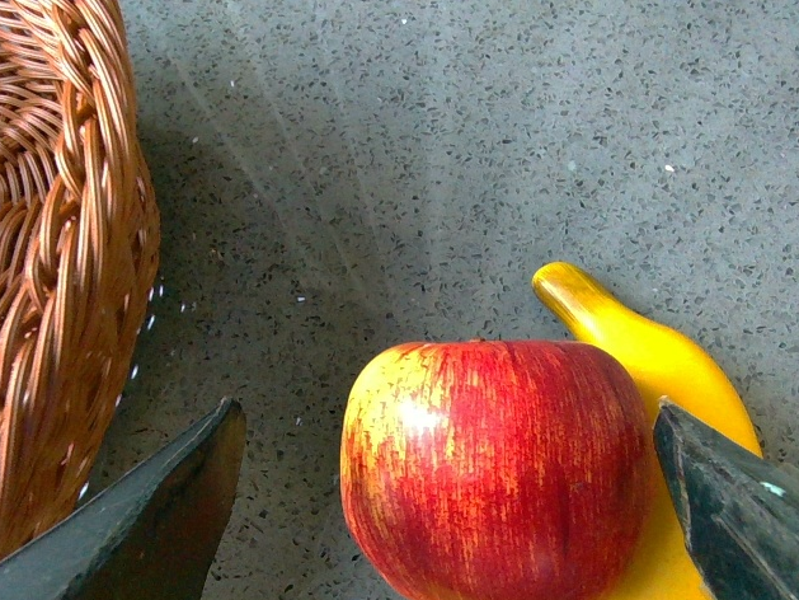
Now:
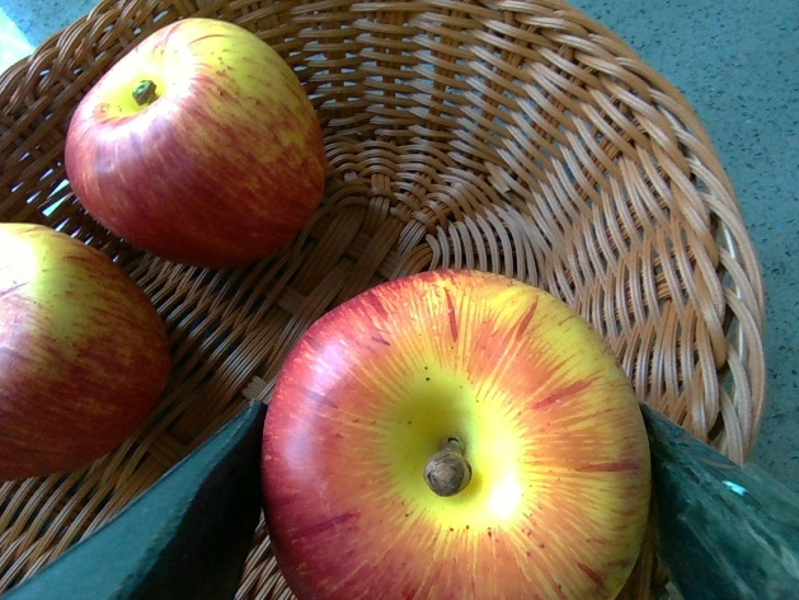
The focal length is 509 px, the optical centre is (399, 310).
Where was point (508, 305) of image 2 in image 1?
out of view
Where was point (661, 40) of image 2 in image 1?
out of view
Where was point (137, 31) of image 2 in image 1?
out of view
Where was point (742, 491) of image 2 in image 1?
on the gripper
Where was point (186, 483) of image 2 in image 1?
on the gripper
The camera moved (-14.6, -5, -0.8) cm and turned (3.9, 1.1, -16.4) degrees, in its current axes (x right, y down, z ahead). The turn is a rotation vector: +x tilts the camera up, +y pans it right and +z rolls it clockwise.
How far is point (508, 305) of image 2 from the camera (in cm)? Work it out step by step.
Match in image 1: out of view, so can't triangulate
Depth by eye ~ 8.4 cm
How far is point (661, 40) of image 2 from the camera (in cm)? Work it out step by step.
Match in image 1: out of view, so can't triangulate
Depth by eye ~ 25.8 cm
